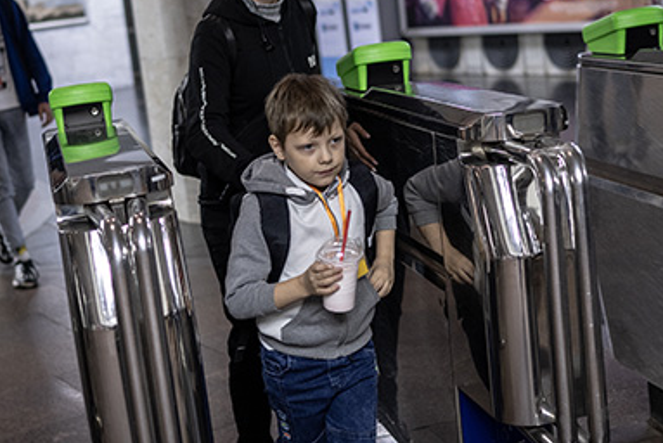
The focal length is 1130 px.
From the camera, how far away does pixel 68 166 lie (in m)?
2.40

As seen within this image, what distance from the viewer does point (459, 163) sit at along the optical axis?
2456 mm

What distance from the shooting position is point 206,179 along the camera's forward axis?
3089 mm

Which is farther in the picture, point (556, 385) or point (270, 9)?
point (270, 9)

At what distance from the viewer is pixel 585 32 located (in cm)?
345

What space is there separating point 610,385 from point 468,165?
1.88 m

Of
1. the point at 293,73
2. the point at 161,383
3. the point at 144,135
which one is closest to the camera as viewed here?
the point at 161,383

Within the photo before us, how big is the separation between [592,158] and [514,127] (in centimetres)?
131

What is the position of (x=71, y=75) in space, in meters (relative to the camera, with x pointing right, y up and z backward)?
(-4.50, 2.54, -19.44)

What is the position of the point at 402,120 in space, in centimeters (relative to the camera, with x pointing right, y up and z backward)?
(18, 25, -281)

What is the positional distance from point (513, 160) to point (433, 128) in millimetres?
302

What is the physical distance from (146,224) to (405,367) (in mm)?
1191

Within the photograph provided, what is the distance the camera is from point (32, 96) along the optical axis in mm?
6003

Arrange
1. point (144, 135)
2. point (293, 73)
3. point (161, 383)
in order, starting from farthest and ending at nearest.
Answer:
1. point (144, 135)
2. point (293, 73)
3. point (161, 383)

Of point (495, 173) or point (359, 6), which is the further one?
point (359, 6)

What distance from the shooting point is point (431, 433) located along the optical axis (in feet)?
9.90

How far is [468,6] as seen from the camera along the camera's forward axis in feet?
45.7

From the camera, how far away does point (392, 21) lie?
1509cm

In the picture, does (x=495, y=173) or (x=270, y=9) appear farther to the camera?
(x=270, y=9)

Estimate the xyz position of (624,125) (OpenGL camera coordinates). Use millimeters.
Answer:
(873, 287, -3377)

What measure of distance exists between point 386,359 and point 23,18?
11.7 feet

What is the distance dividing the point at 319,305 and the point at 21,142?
155 inches

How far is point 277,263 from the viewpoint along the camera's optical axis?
262cm
